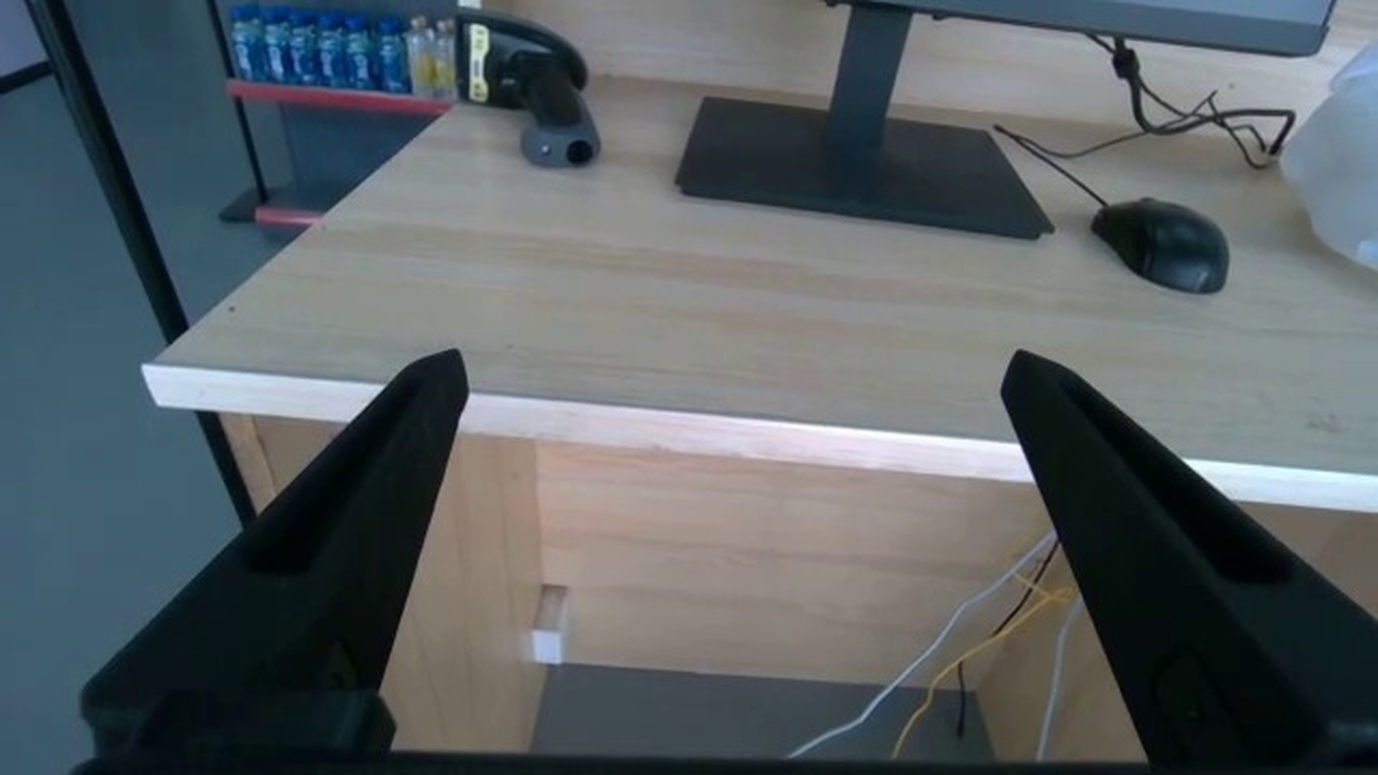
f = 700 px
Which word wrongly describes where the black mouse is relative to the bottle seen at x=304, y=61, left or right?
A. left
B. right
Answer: A
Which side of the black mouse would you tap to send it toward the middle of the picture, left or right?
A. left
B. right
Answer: B
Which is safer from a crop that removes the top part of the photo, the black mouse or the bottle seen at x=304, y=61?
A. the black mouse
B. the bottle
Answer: A
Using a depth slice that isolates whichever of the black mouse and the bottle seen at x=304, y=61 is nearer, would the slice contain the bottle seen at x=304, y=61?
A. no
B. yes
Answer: A
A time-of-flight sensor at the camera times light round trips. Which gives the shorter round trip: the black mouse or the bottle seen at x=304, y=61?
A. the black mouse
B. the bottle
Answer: A
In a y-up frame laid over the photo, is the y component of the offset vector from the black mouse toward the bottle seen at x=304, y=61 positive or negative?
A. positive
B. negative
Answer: A
